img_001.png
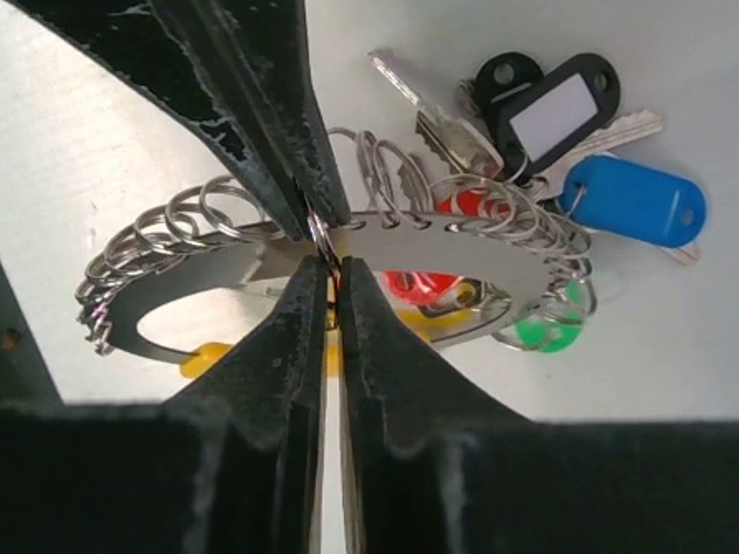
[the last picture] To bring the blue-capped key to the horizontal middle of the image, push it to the left.
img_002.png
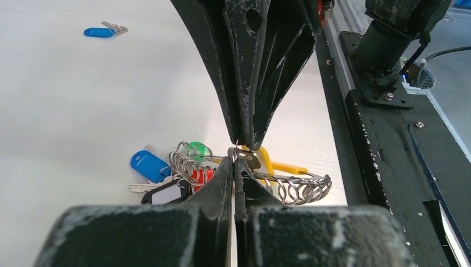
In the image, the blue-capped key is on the left.
